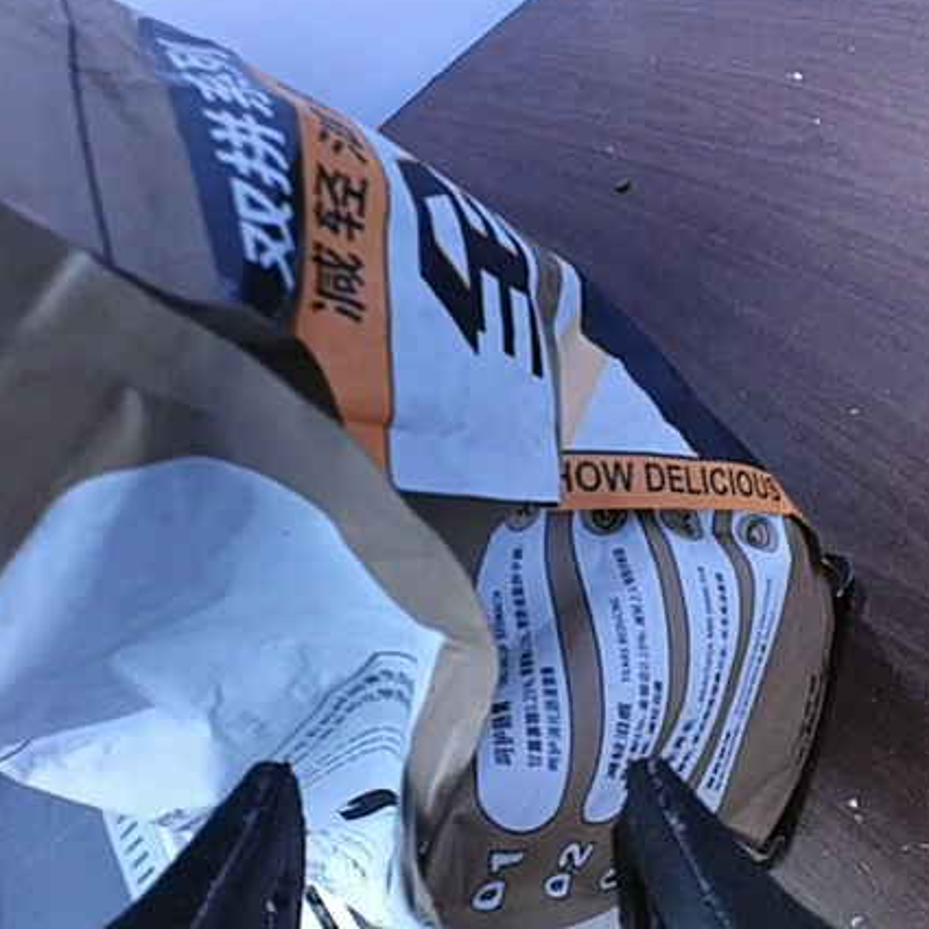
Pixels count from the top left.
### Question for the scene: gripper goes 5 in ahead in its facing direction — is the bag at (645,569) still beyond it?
No.

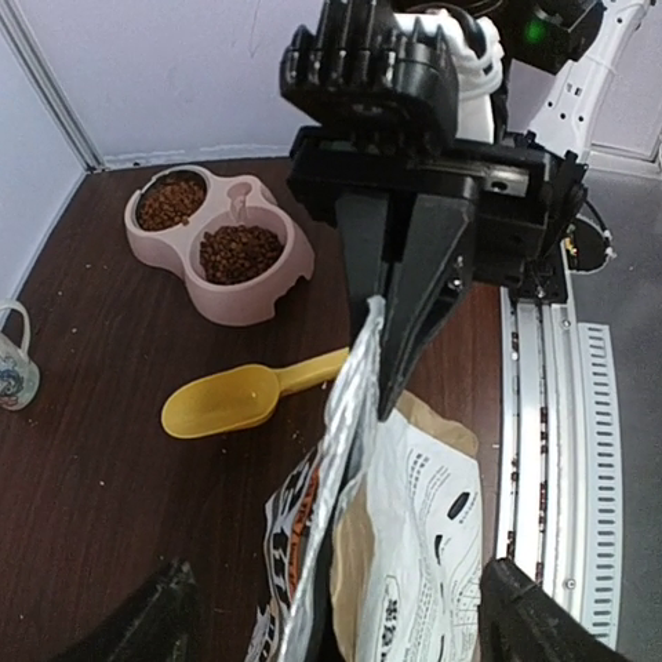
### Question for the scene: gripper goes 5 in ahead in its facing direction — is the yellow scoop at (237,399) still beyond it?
Yes.

